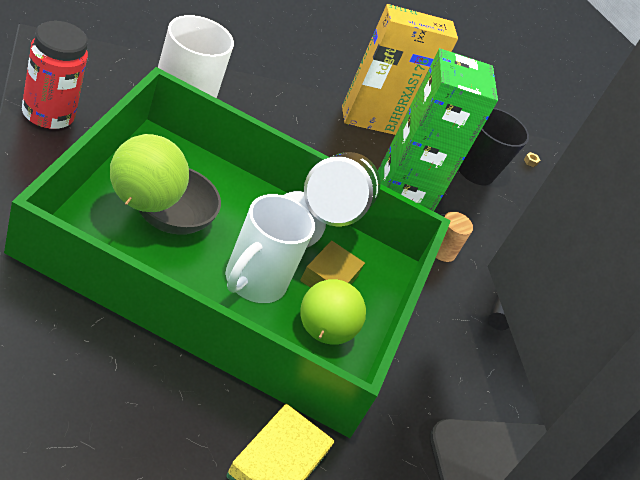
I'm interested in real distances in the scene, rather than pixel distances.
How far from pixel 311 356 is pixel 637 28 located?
3.452 metres

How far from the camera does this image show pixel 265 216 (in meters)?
1.036

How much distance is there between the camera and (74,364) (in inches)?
35.72

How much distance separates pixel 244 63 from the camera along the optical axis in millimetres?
2942

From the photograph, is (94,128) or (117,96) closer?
(94,128)

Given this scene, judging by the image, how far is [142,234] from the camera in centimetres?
104.9

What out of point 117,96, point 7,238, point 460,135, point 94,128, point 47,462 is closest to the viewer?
point 47,462

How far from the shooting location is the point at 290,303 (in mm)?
1051

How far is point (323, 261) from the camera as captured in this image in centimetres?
107.9

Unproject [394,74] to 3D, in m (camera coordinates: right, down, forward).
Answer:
(0.100, -0.221, 1.269)

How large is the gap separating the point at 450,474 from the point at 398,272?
27.7 centimetres

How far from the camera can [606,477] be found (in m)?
0.839

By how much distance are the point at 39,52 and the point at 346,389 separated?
505mm

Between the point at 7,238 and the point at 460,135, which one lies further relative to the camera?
the point at 460,135

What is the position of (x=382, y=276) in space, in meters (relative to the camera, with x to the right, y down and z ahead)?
(0.074, 0.043, 1.130)

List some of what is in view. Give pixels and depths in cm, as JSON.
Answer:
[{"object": "box", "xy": [395, 67], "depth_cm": 126.1}]

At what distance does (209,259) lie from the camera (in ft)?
3.465

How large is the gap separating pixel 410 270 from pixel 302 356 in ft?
0.940
